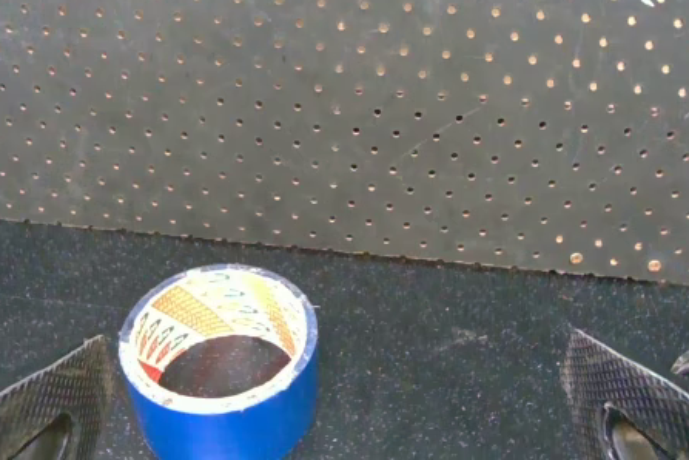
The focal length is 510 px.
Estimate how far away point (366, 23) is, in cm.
29.9
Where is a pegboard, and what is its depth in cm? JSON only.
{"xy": [475, 84], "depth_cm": 30.3}
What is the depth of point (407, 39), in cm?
29.9
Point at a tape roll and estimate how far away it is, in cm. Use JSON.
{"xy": [219, 303], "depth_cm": 27.9}
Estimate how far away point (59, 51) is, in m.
0.332
